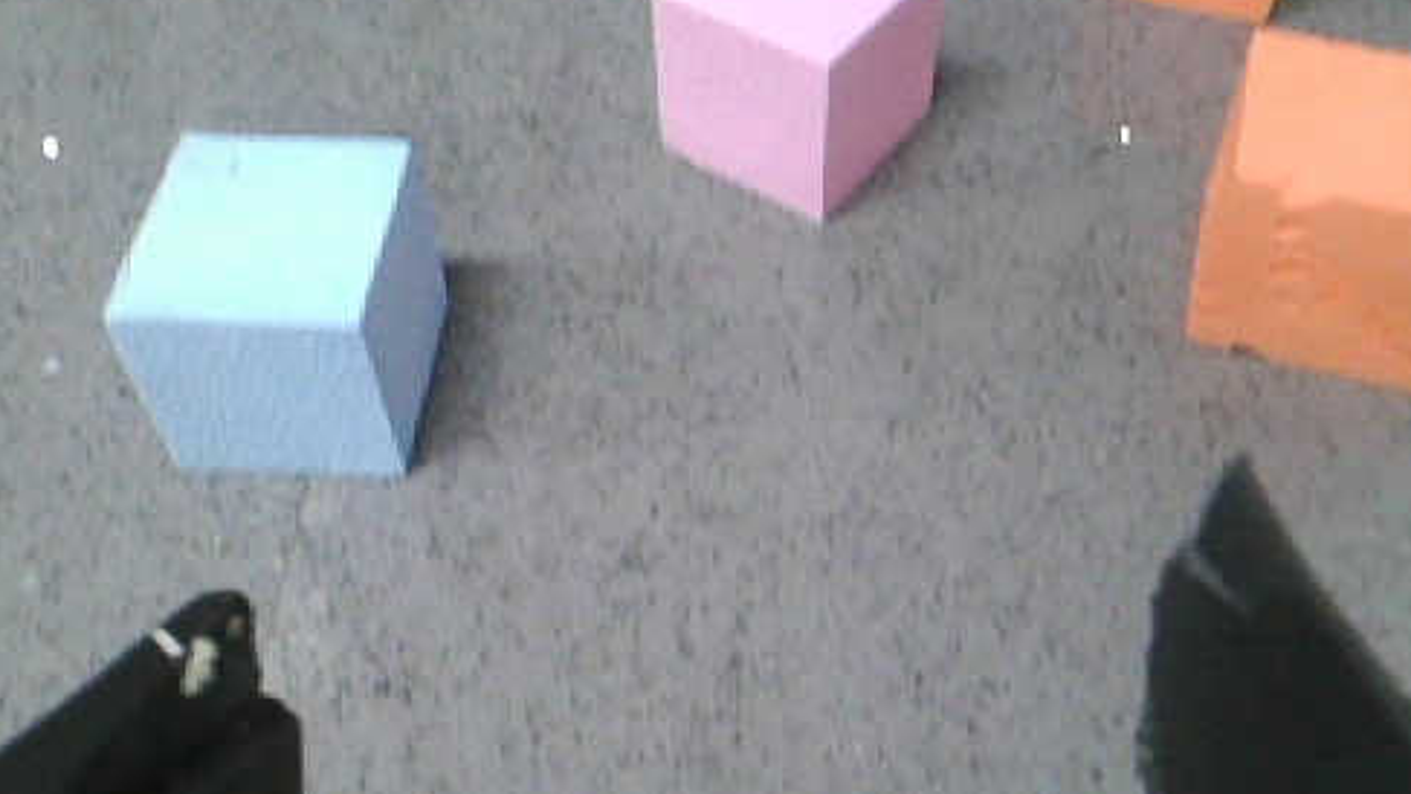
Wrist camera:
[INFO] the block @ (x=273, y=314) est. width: 9 cm
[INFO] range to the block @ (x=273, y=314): 32 cm
